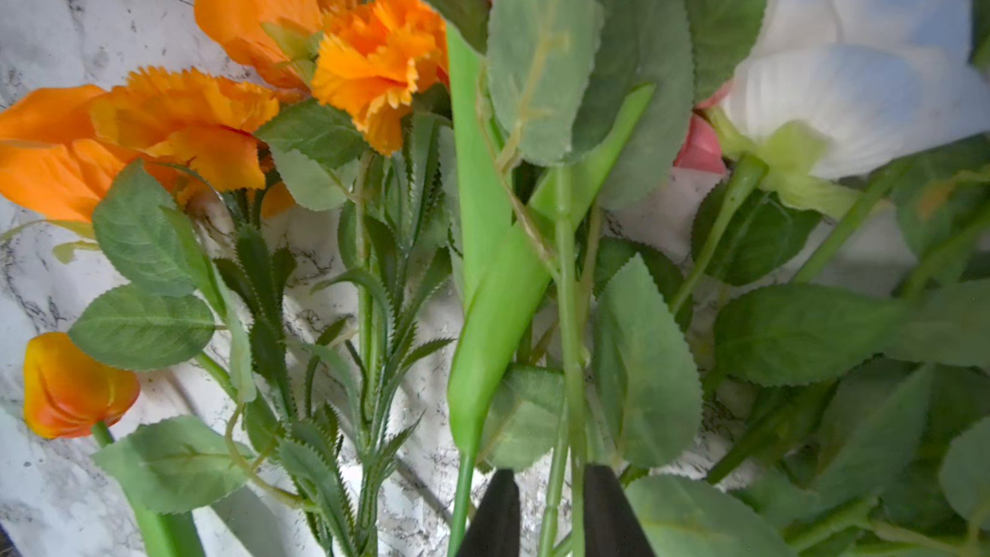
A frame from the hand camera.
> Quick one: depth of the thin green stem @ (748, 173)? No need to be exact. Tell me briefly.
13 cm or so.
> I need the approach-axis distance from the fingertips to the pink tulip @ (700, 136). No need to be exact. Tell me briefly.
That'd be 7 cm.
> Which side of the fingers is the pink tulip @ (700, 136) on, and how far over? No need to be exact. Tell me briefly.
Close to 5 cm to the right.
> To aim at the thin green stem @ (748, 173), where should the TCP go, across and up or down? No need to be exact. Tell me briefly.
Translate 7 cm to the right and 5 cm up.
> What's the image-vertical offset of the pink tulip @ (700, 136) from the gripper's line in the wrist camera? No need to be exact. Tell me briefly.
Jog 6 cm up.
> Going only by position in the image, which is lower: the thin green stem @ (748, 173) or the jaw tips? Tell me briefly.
The jaw tips are lower in the image.
